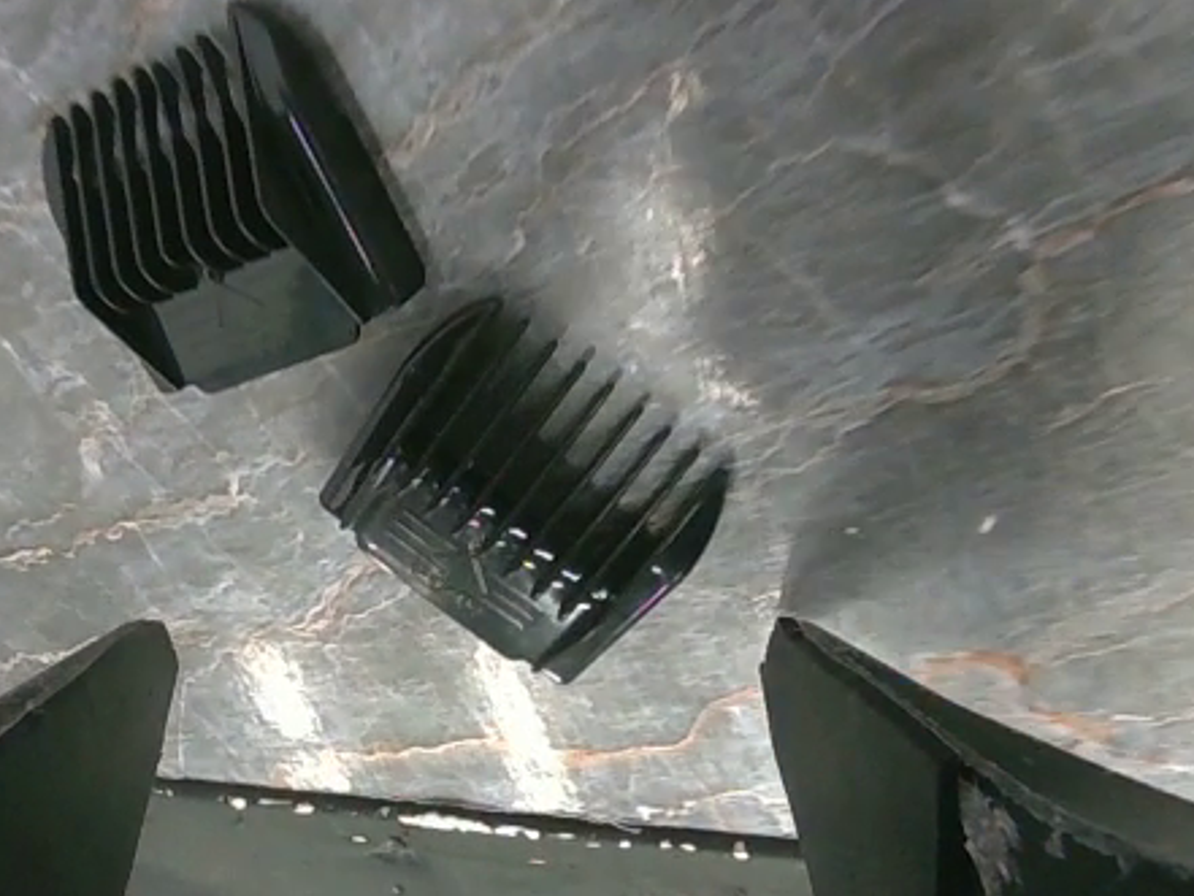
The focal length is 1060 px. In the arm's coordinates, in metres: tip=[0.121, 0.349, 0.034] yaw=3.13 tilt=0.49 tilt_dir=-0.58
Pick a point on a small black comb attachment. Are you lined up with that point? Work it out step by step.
Small black comb attachment: pixel (515, 491)
Going straight down, the gripper lands at: (499, 594)
Gap right in the picture ≈ 0.001 m
Gap up in the picture ≈ 0.016 m
Picture right, in the arm's axes = (cos(yaw), sin(yaw)) = (cos(3.13), sin(3.13)) = (-1.000, 0.012)
Picture up, in the arm's axes = (-sin(yaw), cos(yaw)) = (-0.012, -1.000)
Move = gap right × picture right + gap up × picture up = 0.001 × (-1.000, 0.012) + 0.016 × (-0.012, -1.000) = (-0.001, -0.016) m
Goal = tip + move = (0.121, 0.349) + (-0.001, -0.016) = (0.120, 0.333) m
Distance to move = √((-0.001)² + (-0.016)²) = 0.016 m
Lined up (within 0.02 m)? 0.016 < 0.02, so yes
